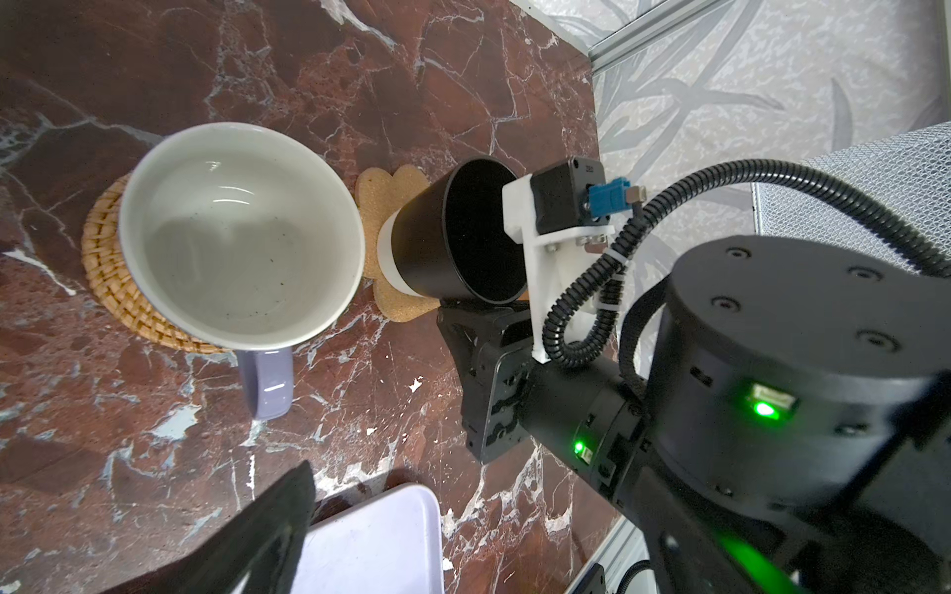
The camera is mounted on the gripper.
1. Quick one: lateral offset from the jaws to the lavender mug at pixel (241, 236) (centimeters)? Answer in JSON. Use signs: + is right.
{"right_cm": -14.1}
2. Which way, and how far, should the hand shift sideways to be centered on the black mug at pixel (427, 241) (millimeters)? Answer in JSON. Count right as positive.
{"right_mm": -26}
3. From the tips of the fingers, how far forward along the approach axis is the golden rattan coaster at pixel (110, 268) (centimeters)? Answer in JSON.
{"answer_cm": 9.9}
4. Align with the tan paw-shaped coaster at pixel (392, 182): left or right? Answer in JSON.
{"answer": "left"}
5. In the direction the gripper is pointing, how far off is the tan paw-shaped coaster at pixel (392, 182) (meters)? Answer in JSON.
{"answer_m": 0.233}
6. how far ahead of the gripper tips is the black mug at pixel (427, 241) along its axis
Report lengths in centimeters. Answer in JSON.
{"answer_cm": 13.7}
